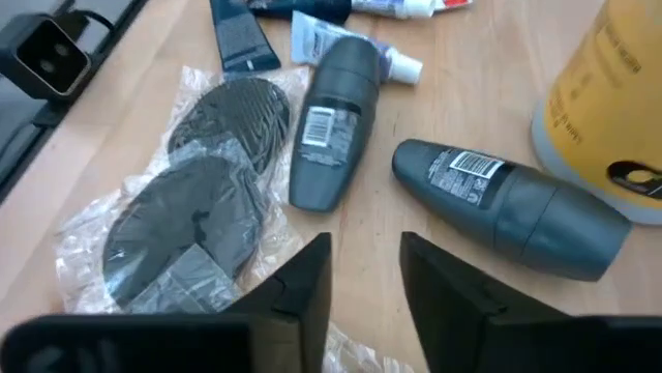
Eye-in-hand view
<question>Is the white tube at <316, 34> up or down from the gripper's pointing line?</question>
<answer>up</answer>
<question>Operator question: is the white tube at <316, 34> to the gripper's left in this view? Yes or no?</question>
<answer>yes</answer>
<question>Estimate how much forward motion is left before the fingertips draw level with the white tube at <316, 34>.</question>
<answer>0.182 metres</answer>
